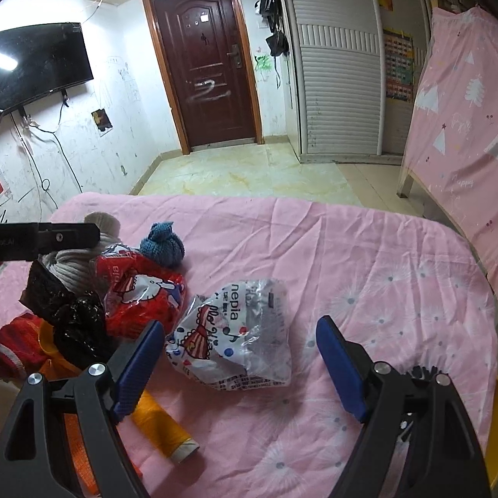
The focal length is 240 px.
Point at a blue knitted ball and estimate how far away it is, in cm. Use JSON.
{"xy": [161, 246], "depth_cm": 16.8}
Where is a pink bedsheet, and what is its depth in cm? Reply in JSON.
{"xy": [401, 284], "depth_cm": 13.7}
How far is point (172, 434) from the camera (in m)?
0.089
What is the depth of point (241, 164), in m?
1.983
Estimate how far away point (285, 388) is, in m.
0.111
